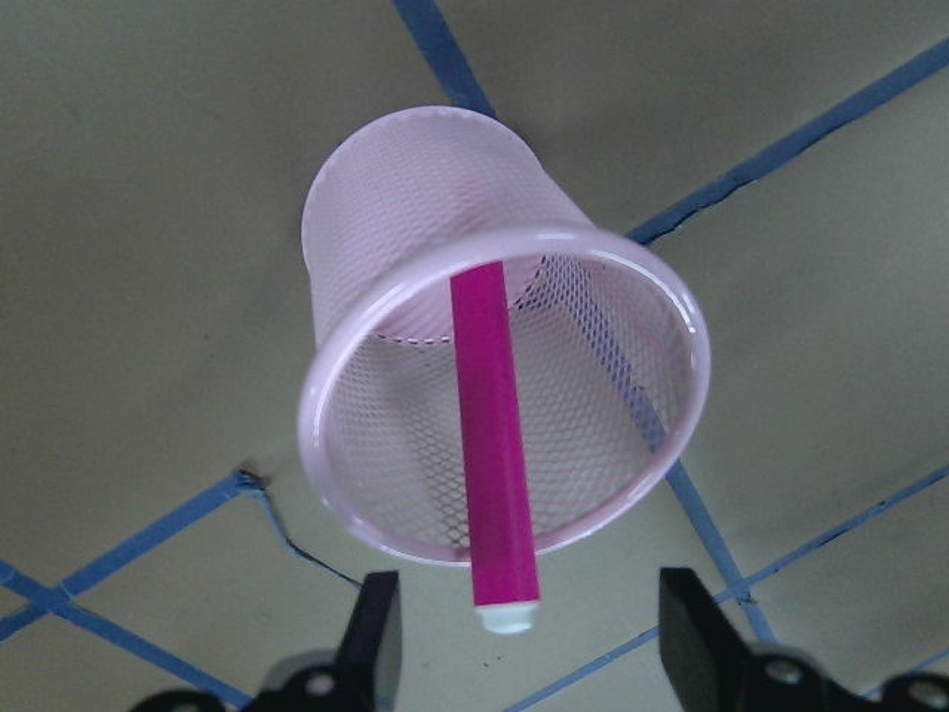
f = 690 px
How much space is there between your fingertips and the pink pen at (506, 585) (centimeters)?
2.2 centimeters

